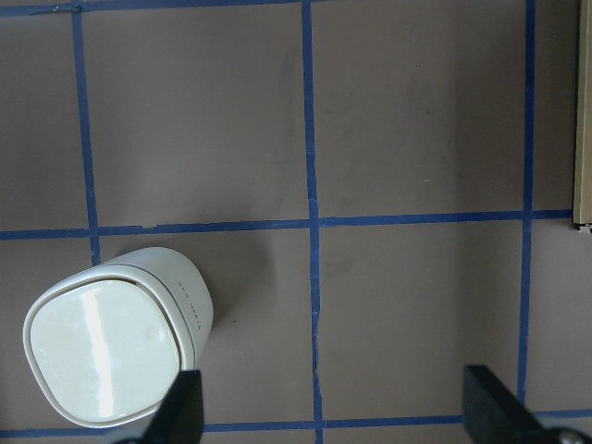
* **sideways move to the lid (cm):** left 17.1
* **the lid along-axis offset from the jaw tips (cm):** 18.5
